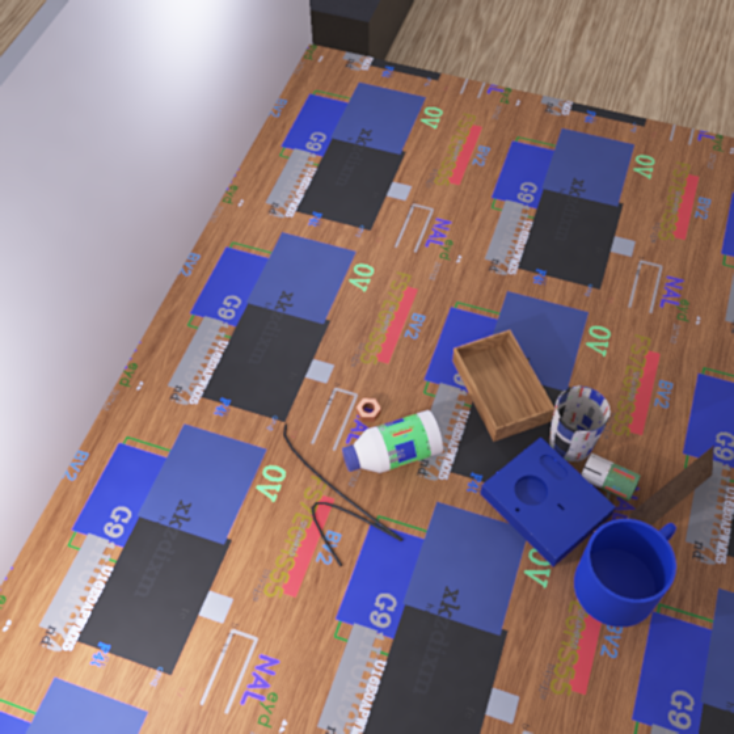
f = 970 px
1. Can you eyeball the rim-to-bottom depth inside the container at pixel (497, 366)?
2.7 cm
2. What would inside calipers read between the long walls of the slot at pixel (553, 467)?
1.8 cm
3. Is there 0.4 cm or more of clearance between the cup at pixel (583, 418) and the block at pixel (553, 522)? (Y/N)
Y
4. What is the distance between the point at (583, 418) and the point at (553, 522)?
14.6 cm
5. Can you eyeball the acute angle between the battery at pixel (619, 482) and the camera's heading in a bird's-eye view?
60 degrees
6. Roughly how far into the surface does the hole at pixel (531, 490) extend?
1.0 cm
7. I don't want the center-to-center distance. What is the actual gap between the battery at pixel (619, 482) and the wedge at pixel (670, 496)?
1.9 cm
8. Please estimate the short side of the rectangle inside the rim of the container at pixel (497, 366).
7.3 cm
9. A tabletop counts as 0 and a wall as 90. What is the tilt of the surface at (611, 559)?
0 degrees
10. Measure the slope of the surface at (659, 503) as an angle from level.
72 degrees
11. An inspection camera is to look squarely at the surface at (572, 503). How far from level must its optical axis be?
90 degrees
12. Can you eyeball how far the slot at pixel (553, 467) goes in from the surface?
0.4 cm
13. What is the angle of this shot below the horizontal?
57 degrees
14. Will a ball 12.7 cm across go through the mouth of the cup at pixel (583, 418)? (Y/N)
N
